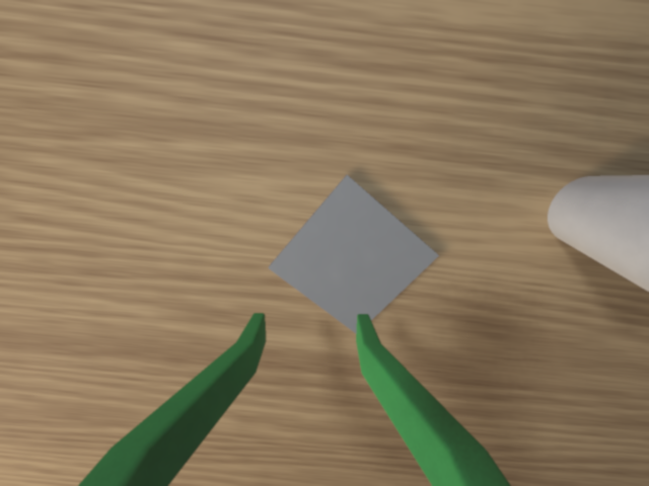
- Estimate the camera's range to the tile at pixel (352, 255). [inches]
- 8.6 inches.
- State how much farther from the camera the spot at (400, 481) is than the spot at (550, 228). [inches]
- It's 3.5 inches deeper.
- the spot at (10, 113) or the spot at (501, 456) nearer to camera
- The spot at (10, 113) is nearer the lens.
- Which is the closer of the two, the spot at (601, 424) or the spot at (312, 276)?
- Closer: the spot at (312, 276)
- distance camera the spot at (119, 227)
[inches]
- 8.7 inches from the camera.
